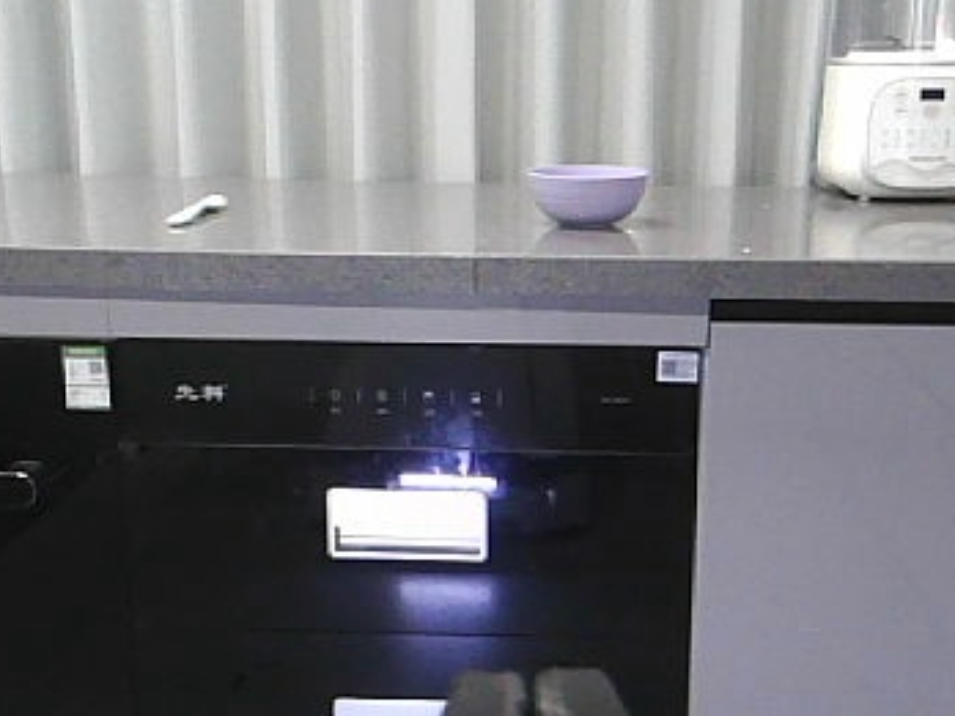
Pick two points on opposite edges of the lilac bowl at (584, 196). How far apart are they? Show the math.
True size ≈ 11.3 cm
Endpoints: (533, 196), (640, 196)
Size in the image = 640 - 533 = 107 px
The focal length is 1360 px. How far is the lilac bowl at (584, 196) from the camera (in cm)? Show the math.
Distance from the camera = focal length · true size / size in the image = 1360 · 11.3 / 107 = 143.6 cm
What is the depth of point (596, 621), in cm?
140.1
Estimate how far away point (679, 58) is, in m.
1.86
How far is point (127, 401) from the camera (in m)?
1.35
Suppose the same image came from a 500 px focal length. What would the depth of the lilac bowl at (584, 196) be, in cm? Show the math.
Distance from the camera = focal length · true size / size in the image = 500 · 11.3 / 107 = 52.8 cm
